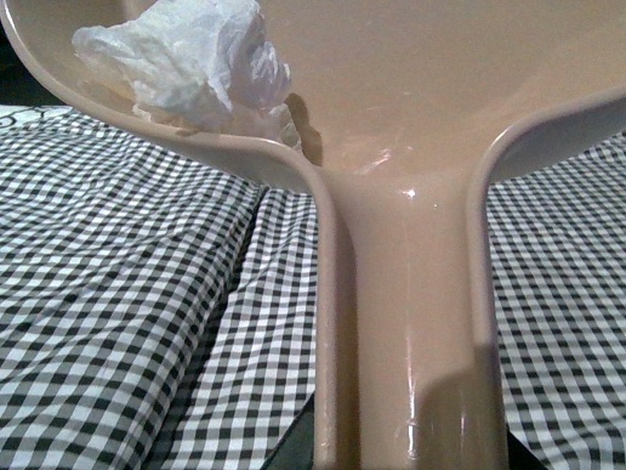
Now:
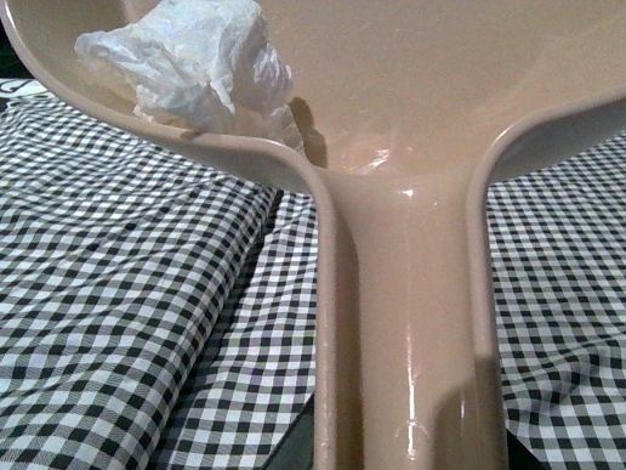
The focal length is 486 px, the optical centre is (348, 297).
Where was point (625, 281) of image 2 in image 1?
[620, 347]
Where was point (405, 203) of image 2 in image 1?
moved
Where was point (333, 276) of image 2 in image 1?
moved
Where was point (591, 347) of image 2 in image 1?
[590, 439]
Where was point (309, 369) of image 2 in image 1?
hidden
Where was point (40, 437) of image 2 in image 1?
out of view
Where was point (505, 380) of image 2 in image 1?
out of view
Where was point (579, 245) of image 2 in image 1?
[568, 303]
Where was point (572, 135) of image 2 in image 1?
on the gripper
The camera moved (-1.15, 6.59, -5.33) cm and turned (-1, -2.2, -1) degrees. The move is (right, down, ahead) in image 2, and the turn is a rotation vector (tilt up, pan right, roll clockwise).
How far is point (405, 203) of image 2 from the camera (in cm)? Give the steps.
Match in image 1: it moved, so can't triangulate
Estimated depth ~ 10.5 cm
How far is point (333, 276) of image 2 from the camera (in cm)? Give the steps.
Match in image 1: it moved, so can't triangulate
Estimated depth ~ 8.5 cm
